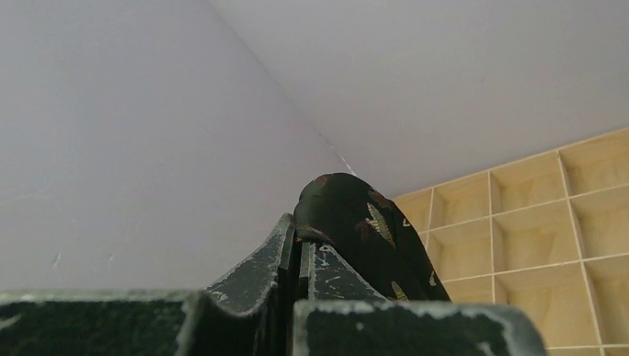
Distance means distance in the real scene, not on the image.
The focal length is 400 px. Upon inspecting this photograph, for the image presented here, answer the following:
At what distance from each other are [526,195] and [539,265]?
140mm

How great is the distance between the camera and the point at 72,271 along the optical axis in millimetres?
408

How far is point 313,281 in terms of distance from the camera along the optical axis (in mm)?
83

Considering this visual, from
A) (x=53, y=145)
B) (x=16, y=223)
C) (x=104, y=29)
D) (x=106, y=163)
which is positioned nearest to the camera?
(x=16, y=223)

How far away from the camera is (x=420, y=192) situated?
0.778 m

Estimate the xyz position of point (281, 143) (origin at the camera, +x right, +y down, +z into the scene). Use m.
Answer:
(-0.057, -0.061, 0.697)

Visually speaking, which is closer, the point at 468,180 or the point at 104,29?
the point at 104,29

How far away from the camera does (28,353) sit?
0.031 metres

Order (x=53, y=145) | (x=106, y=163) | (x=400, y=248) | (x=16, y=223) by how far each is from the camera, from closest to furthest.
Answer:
(x=400, y=248)
(x=16, y=223)
(x=53, y=145)
(x=106, y=163)

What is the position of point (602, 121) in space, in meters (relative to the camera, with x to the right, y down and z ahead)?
(0.436, -0.085, 0.587)

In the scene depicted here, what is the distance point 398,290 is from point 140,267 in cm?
41.0

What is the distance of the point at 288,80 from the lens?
2.391 ft

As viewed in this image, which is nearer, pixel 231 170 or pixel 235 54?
pixel 231 170

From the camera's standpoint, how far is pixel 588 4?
493mm

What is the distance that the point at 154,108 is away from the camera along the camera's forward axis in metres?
0.531

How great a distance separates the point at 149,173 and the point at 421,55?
0.433 m

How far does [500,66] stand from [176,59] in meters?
0.480

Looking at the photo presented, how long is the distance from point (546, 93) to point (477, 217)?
0.740ft

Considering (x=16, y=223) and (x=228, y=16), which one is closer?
(x=16, y=223)

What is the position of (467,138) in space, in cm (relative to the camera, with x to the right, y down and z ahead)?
(26.8, -6.9, 68.8)

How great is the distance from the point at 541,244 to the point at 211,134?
0.513 meters

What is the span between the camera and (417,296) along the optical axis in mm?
129

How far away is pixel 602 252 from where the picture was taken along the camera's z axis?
1.694ft
